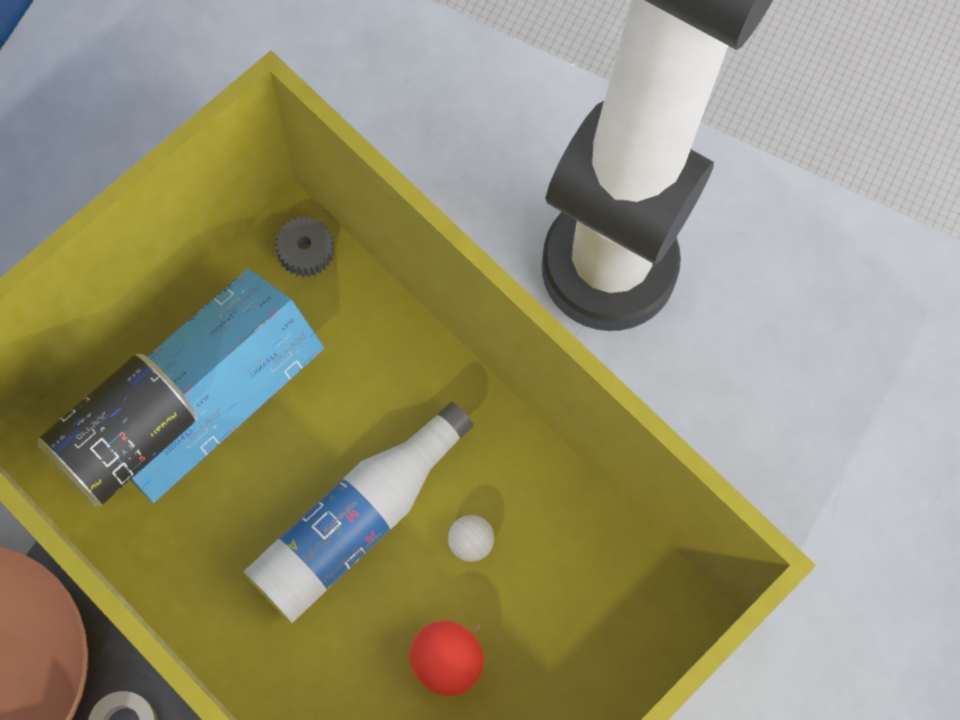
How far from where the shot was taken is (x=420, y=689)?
56.28 inches

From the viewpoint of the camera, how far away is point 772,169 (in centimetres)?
158.9

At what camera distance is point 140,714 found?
1.404 m

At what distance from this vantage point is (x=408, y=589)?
145.6cm

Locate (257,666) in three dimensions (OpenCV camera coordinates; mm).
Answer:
(-190, 262, 1434)

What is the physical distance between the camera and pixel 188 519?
1.473m

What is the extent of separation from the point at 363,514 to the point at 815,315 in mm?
460

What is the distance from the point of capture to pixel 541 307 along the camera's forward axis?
1.308 meters

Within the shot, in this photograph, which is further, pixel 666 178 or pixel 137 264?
pixel 137 264

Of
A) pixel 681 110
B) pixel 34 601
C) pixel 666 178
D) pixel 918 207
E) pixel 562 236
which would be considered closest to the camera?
pixel 681 110

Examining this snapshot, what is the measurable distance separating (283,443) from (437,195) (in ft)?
0.911

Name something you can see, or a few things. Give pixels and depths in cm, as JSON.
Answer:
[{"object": "gear", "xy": [300, 237], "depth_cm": 153.7}, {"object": "can", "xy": [118, 429], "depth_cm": 132.4}]

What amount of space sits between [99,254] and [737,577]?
58.9cm

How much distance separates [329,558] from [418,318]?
250 millimetres

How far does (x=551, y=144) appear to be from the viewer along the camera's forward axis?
1593 millimetres

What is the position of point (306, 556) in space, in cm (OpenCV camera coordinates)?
(-14.5, 16.4, 140.3)

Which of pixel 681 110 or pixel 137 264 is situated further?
pixel 137 264

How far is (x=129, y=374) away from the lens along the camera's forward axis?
1.341 metres
